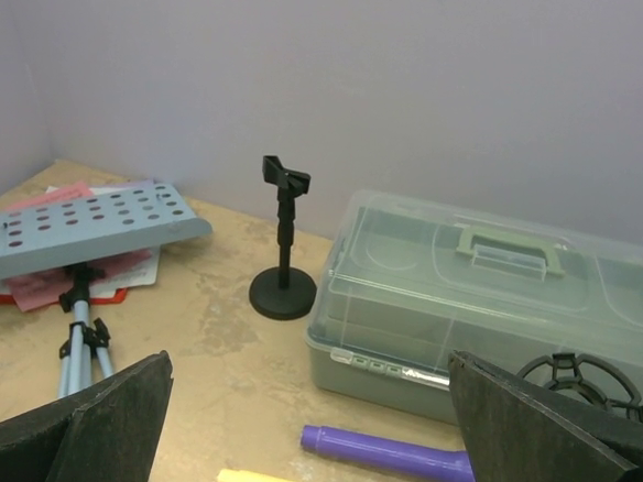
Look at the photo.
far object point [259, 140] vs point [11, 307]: point [259, 140]
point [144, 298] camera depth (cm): 74.4
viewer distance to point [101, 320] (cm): 64.3
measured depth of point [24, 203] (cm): 91.5
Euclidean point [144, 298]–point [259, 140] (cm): 32.7
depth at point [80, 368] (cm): 56.8
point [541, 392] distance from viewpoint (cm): 10.1
